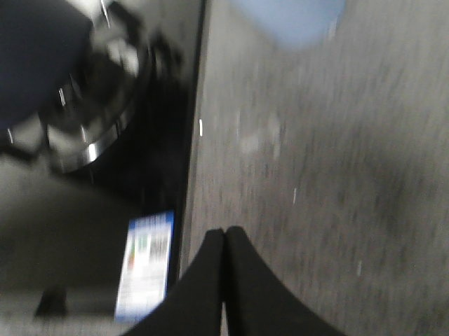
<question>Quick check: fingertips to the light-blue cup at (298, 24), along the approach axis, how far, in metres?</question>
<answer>0.138 metres</answer>
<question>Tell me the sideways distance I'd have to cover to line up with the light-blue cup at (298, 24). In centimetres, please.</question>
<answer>4.7 centimetres right</answer>
